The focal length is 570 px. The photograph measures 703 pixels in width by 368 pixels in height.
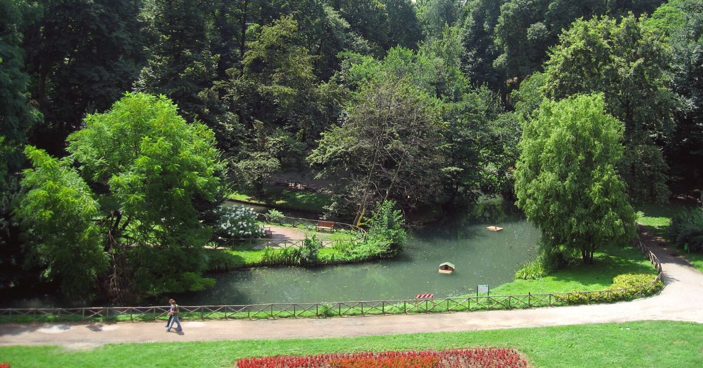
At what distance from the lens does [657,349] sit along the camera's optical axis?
2394 cm

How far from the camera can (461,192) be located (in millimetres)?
57719

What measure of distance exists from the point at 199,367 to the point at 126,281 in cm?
1101

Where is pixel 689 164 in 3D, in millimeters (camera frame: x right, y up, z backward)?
(29206, 1646, -49031)

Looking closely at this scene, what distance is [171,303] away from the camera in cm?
2555

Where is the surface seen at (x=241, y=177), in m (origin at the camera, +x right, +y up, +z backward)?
(-10.33, 0.58, -53.06)

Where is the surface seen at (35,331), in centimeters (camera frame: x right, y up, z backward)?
(-1374, -641, -2466)

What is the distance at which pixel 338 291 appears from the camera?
34.6m

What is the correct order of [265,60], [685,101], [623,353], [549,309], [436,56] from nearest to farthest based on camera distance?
[623,353]
[549,309]
[685,101]
[265,60]
[436,56]

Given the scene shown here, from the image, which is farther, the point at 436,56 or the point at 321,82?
the point at 436,56

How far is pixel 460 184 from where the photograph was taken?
56.2 meters

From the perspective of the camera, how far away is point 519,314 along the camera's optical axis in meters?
28.3

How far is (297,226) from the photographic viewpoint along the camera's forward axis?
153 ft

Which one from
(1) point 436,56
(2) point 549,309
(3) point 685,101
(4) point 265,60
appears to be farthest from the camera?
(1) point 436,56

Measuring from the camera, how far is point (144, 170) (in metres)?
30.2

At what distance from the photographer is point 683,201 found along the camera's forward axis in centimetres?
5300

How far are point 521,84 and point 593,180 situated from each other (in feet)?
118

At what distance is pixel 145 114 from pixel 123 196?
485 cm

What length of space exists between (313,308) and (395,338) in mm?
6814

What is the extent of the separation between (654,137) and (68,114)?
50.1 metres

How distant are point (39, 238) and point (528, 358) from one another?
24133 mm

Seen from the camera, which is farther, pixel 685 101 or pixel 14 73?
pixel 685 101

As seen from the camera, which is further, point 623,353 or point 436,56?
point 436,56
